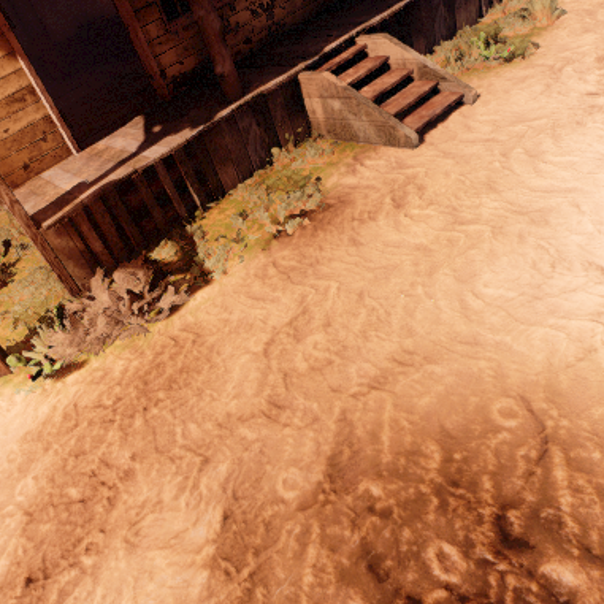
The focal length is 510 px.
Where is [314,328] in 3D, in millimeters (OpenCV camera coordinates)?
(84, 225, 4321)

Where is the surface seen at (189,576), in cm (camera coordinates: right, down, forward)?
(-68, 163, 299)

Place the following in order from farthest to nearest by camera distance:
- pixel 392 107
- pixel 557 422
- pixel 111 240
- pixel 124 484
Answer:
pixel 392 107 → pixel 111 240 → pixel 124 484 → pixel 557 422

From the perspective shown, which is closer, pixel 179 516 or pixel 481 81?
pixel 179 516

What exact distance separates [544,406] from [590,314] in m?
0.85

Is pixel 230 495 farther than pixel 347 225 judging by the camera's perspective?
No

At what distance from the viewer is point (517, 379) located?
3.43 meters

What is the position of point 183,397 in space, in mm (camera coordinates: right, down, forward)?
(-1002, 789, 4137)

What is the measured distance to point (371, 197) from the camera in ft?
18.6

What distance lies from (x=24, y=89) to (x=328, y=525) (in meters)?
6.55

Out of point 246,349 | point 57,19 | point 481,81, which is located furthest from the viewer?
point 57,19

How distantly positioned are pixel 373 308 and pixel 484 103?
3791 mm

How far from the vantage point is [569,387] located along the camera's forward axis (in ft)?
10.9

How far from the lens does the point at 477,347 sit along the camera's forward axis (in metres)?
3.72

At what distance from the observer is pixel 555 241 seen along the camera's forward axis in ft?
14.1

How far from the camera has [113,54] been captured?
13311mm

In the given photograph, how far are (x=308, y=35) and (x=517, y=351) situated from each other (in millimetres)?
6371

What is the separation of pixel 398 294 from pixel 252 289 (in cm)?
145

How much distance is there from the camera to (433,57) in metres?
8.03

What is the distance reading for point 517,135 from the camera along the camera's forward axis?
5744mm

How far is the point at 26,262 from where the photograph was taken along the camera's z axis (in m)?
7.14

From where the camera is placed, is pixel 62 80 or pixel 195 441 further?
pixel 62 80

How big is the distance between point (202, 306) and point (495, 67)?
5473 millimetres
